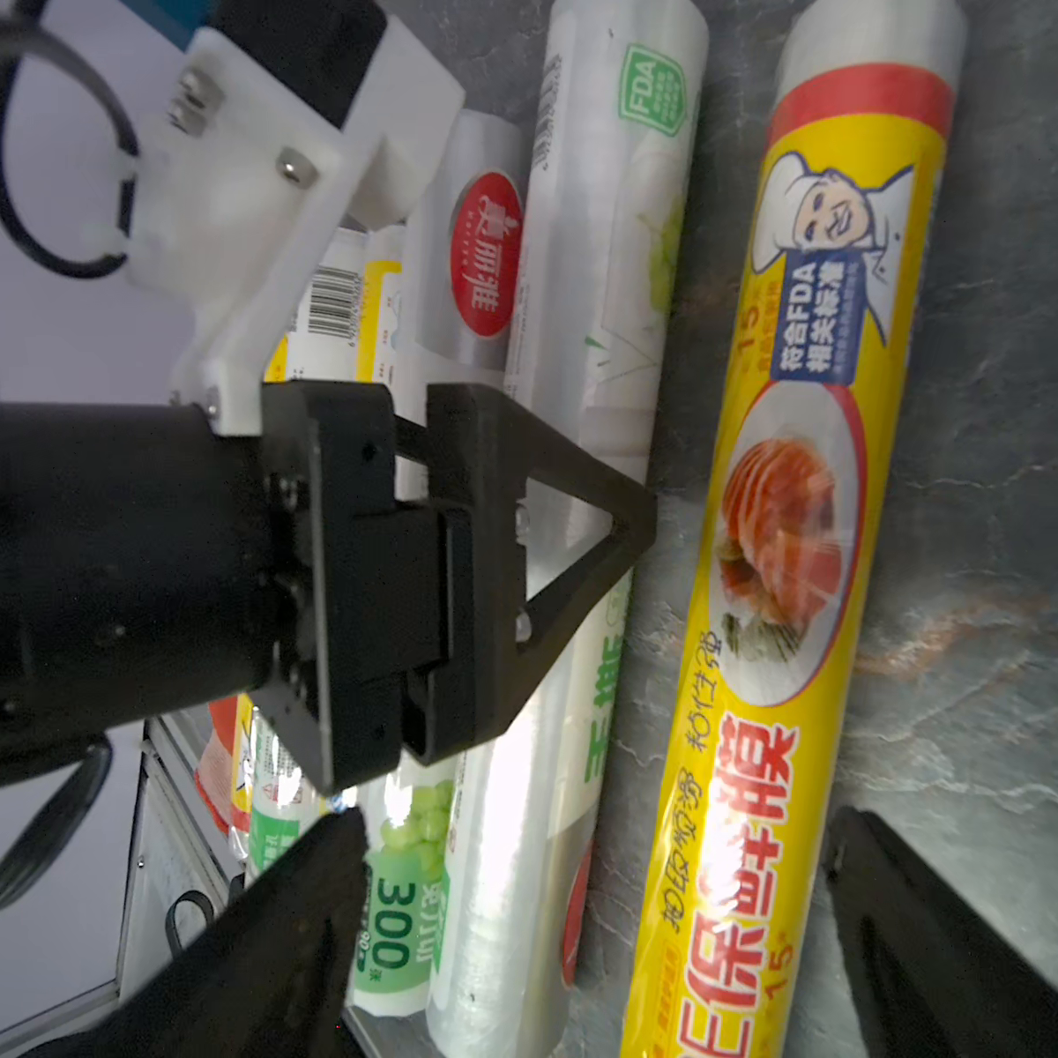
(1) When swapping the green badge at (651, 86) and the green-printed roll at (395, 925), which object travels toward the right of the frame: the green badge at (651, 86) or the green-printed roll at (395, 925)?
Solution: the green-printed roll
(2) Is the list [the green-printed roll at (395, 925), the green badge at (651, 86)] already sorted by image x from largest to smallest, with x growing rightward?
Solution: no
